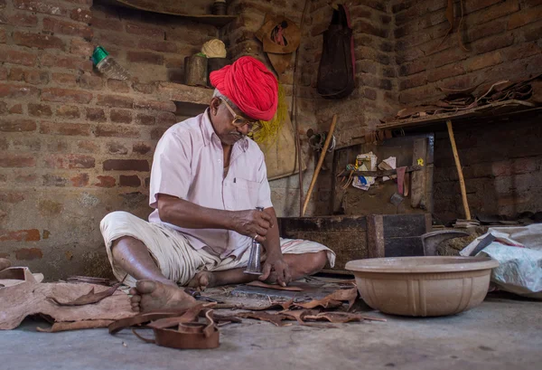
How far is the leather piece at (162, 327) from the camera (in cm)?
172.1
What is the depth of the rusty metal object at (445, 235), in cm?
311.5
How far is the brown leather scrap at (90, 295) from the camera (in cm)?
229.9
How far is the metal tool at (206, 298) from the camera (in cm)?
274.0
